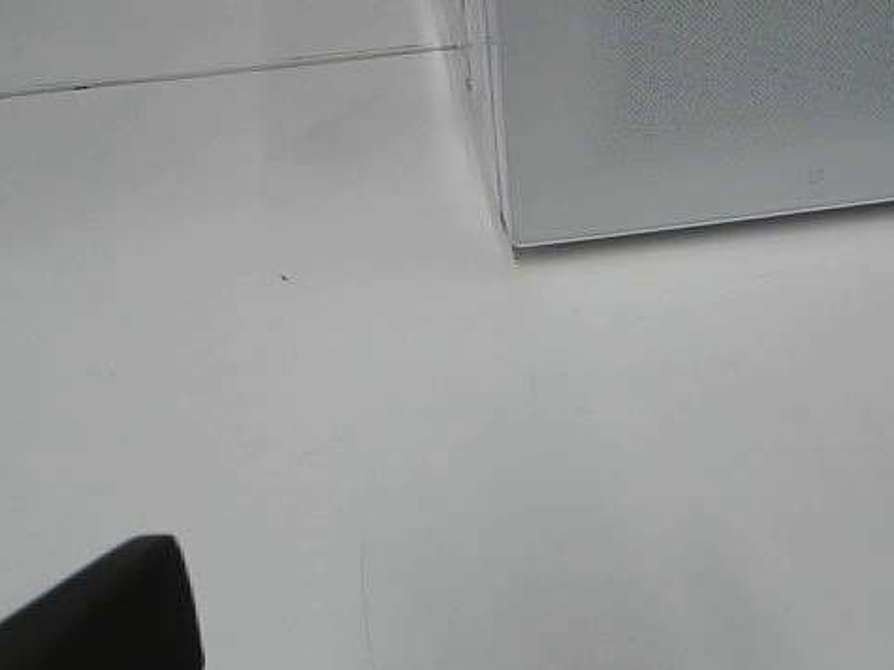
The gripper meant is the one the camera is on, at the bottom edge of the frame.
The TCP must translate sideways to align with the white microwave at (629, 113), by 4.0 cm right.
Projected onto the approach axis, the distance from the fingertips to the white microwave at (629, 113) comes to 41.3 cm.
